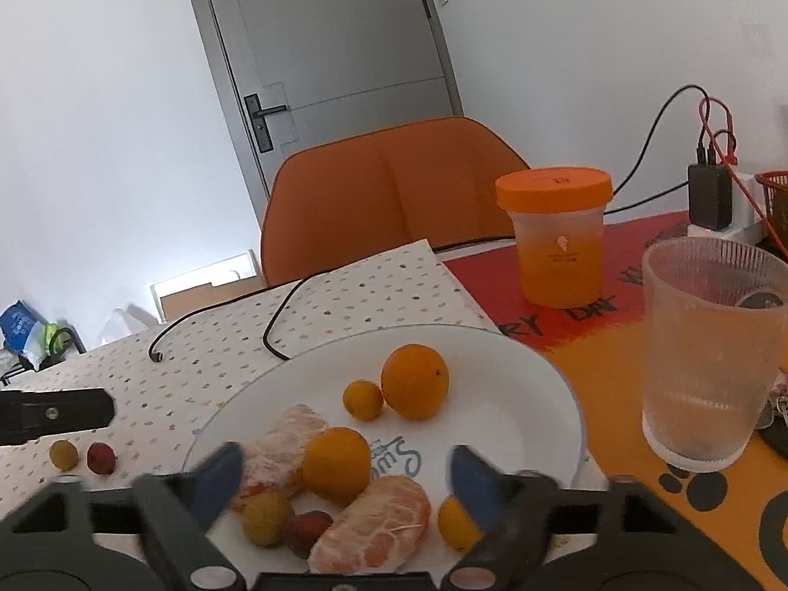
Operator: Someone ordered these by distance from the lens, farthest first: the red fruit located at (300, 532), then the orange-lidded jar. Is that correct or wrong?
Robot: wrong
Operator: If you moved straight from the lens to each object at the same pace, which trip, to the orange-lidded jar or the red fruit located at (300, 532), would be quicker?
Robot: the red fruit
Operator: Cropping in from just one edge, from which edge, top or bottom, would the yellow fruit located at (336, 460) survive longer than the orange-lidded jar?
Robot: top
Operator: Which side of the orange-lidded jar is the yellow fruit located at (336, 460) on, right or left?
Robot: left
